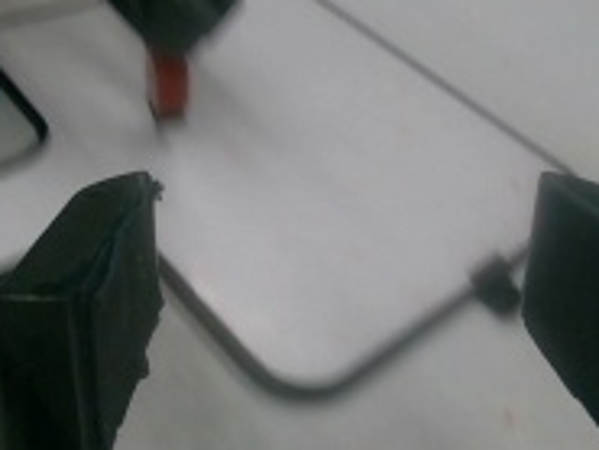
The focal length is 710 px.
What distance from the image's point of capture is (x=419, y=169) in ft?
0.85

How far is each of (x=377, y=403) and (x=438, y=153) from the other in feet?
0.37

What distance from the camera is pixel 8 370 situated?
0.07 meters

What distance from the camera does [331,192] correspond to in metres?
0.24

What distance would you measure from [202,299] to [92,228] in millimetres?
118

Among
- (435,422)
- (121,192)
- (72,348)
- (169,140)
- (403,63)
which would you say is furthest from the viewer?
(403,63)

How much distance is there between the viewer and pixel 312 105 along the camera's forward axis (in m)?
0.28

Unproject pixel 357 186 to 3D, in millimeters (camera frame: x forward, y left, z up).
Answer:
(246, -20, 14)

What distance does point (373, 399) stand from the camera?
0.19 metres

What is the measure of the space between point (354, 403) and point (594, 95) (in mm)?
214

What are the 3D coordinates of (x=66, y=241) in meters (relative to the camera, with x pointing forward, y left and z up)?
(0.080, 0.027, -0.002)

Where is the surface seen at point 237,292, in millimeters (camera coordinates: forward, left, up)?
(204, 18, -19)

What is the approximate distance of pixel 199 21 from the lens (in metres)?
0.21

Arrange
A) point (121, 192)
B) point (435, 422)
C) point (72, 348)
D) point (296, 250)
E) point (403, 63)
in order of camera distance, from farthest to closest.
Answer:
point (403, 63)
point (296, 250)
point (435, 422)
point (121, 192)
point (72, 348)

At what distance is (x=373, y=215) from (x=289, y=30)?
11.7 centimetres

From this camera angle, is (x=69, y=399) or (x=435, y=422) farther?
(x=435, y=422)

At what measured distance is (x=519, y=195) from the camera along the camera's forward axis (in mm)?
259

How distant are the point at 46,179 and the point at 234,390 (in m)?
0.09

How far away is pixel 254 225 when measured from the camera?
0.22m

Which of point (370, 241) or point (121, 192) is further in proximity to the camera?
point (370, 241)

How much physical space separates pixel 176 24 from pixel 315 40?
11.2 cm

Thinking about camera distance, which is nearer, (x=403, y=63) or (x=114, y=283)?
(x=114, y=283)

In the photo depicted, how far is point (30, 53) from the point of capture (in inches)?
10.56
